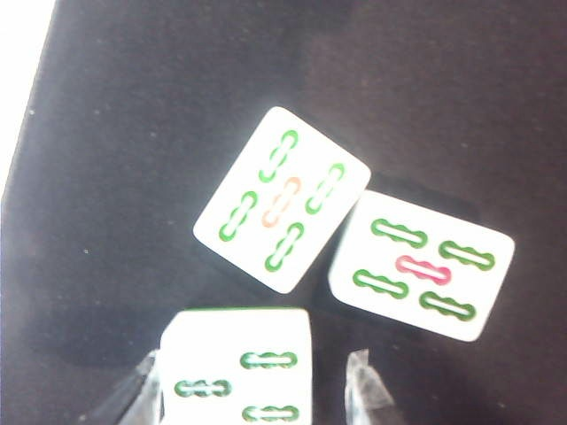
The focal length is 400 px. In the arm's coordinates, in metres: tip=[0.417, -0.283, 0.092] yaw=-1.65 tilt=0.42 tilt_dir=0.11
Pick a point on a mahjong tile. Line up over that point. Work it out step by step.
Mahjong tile: pixel (239, 372)
Where the gripper would land: (267, 331)
Error right in the image ≈ -0.007 m
Error up in the image ≈ -0.012 m
Image right, in the arm's axes = (cos(yaw), sin(yaw)) = (cos(-1.65), sin(-1.65)) = (-0.079, -0.997)
Image up, in the arm's axes = (-sin(yaw), cos(yaw)) = (0.997, -0.079)
Move = error right × image right + error up × image up = -0.007 × (-0.079, -0.997) + (-0.012) × (0.997, -0.079) = (-0.011, 0.008) m
Target = tip + move = (0.417, -0.283) + (-0.011, 0.008) = (0.406, -0.275) m
Length of the move = √((-0.011)² + 0.008²) = 0.014 m
Already lined up (within 0.02 m)? 0.014 < 0.02, so yes
